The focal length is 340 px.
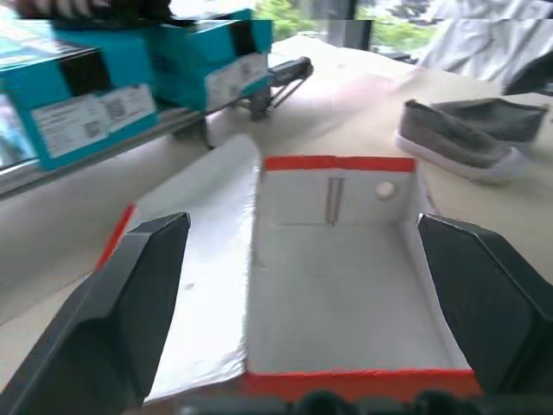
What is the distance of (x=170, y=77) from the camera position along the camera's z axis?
38.6cm

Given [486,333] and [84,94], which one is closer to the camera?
[486,333]

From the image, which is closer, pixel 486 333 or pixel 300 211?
pixel 486 333

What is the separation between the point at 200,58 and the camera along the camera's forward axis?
13.63 inches

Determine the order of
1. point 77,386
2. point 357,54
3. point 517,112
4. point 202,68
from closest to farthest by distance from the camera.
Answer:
1. point 77,386
2. point 202,68
3. point 517,112
4. point 357,54

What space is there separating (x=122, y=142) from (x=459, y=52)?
109.6 centimetres

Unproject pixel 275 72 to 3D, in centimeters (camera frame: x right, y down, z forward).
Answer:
(-0.1, -19.5, 48.2)

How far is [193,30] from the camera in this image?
13.44 inches

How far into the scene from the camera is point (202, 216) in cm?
26.8

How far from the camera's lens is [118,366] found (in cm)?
6.6

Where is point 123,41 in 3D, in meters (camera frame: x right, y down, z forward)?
(-0.137, -0.151, 0.303)

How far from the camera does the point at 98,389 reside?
62 millimetres

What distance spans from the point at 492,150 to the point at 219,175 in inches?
13.23

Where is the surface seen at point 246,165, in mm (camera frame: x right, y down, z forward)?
(-24, -36, 285)

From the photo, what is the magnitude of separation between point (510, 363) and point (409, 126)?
1.438 ft

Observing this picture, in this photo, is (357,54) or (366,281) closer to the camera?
(366,281)

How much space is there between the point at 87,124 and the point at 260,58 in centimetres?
21.5

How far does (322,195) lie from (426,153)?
0.20m

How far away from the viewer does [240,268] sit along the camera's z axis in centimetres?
19.9

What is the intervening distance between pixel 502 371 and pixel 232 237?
0.18m

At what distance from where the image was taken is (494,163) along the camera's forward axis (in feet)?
1.30

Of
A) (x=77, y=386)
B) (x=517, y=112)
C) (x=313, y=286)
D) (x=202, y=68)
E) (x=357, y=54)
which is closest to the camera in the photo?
(x=77, y=386)

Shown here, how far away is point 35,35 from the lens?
0.32 meters
